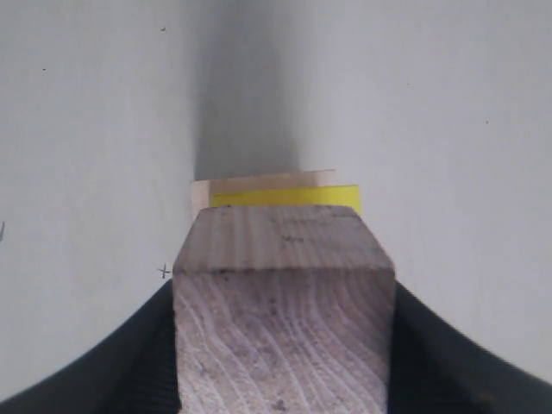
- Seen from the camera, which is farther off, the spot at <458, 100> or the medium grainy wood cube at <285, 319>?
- The spot at <458, 100>.
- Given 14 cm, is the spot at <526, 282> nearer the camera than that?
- Nope.
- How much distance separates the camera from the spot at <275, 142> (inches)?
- Approx. 12.4 in.
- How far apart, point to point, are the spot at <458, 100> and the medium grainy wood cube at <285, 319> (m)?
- Approx. 0.302 m.
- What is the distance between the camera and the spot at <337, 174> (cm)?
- Approx. 32.2 cm.
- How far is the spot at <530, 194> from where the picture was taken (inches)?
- Approx. 13.7 in.
